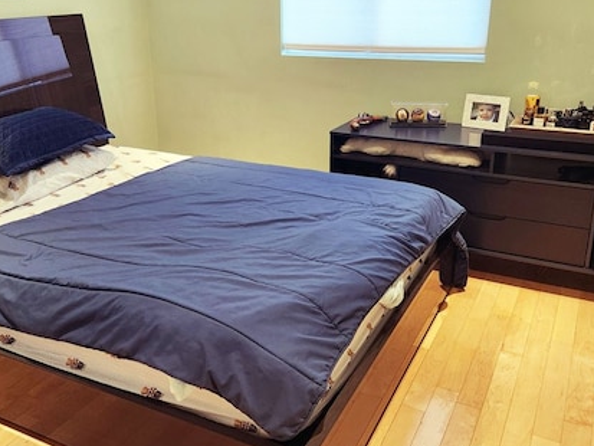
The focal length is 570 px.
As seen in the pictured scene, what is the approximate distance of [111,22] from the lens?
140 inches

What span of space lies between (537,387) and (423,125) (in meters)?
1.47

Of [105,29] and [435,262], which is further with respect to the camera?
[105,29]

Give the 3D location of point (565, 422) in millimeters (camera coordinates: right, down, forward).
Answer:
(913, 674, 2006)

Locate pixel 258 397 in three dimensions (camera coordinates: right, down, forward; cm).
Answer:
(-9, 41, 136)

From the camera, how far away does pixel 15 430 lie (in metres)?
1.95

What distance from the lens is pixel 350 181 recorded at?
2524 mm

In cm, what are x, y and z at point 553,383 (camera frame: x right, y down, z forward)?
(96, 60, 220)

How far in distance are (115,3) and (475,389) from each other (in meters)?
3.04

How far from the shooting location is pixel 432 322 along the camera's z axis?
258 cm

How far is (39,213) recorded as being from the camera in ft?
7.42

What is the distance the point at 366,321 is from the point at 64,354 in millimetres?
899

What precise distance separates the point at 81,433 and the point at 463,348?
1493 mm

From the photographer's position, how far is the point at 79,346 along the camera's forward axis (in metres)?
1.60

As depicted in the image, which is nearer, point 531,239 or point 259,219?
point 259,219

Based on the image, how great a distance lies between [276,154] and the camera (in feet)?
12.3

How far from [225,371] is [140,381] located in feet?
1.10

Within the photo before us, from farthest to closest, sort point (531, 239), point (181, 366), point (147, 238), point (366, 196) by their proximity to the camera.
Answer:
point (531, 239) > point (366, 196) > point (147, 238) > point (181, 366)

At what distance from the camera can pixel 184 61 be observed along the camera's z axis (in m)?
3.82

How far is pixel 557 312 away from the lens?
2.68m

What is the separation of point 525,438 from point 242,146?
8.32 feet

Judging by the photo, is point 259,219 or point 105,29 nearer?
point 259,219

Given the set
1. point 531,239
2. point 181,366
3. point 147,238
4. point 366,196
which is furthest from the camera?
point 531,239
